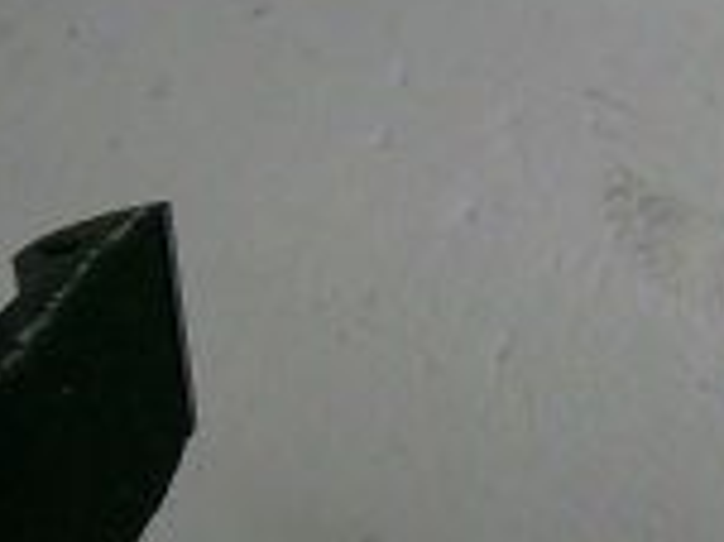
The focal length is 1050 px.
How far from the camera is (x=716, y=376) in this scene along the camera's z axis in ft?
0.612

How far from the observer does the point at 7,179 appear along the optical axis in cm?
23.3

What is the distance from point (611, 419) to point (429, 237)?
0.053 meters

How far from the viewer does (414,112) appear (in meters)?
0.231

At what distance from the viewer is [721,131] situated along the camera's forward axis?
219 millimetres

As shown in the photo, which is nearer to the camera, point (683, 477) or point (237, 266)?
point (683, 477)

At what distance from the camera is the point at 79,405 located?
8.1 centimetres

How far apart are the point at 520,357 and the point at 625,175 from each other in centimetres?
4.9

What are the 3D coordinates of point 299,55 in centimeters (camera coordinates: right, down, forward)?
(-1.4, -5.1, 24.5)

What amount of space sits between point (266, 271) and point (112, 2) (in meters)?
0.093

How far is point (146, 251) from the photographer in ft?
0.303

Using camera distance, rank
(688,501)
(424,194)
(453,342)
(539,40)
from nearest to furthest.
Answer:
(688,501)
(453,342)
(424,194)
(539,40)

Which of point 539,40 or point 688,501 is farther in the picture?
point 539,40

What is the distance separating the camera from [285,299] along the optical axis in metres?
0.207

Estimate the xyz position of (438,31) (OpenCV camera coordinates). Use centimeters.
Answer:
(1.9, -5.7, 24.5)

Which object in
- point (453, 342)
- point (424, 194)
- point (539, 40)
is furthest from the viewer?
point (539, 40)

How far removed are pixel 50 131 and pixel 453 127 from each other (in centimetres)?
8.9

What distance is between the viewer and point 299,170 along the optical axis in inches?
8.89

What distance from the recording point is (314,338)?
7.95 inches

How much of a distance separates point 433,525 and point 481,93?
0.100 metres

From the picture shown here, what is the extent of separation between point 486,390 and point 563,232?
3.9 centimetres

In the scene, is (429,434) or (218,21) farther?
(218,21)

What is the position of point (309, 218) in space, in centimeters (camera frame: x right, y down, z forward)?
(-1.0, -1.1, 21.8)
